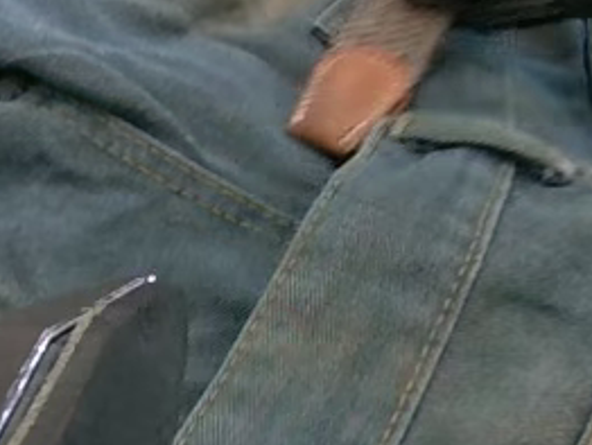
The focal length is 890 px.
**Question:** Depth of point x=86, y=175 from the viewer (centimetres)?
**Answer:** 25.8 cm

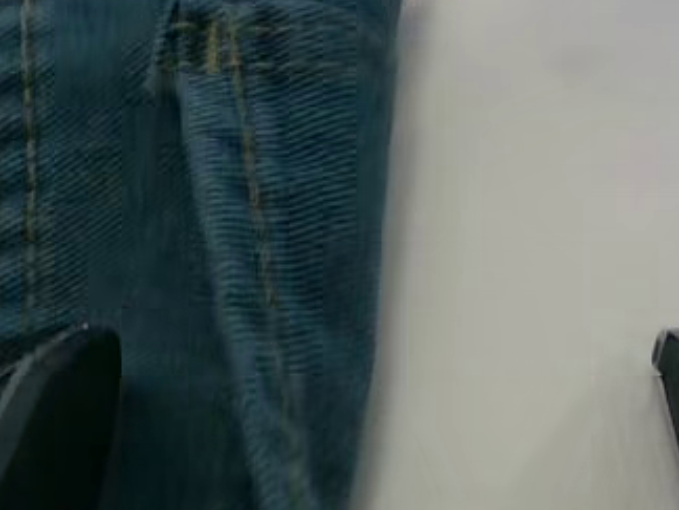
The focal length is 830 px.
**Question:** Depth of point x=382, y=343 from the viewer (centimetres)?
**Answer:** 10.6 cm

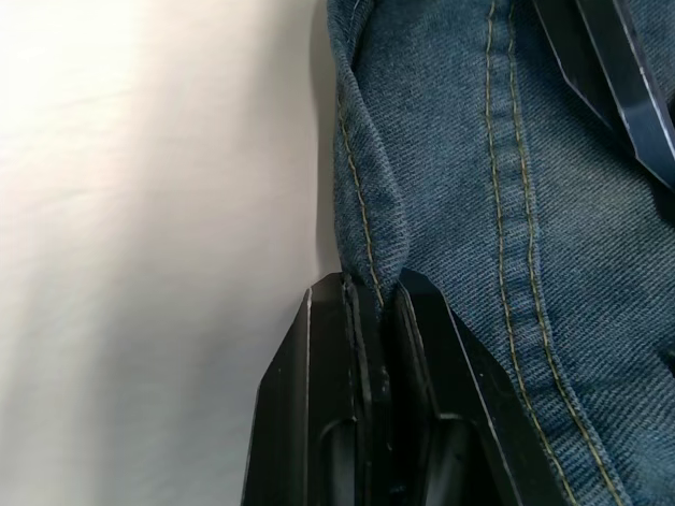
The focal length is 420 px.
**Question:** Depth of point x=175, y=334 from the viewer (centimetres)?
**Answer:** 9.8 cm

